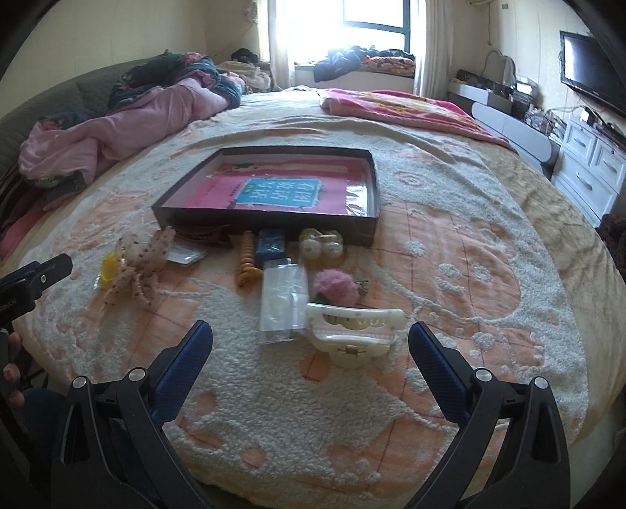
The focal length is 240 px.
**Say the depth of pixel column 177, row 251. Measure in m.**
0.247 m.

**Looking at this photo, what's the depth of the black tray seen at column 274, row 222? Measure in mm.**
260 mm.

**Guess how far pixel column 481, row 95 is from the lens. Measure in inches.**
54.8 in.

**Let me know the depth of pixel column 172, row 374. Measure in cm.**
7.0 cm.

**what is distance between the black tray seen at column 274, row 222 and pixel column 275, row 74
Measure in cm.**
264.3 cm.

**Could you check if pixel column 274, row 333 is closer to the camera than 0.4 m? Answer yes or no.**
Yes.

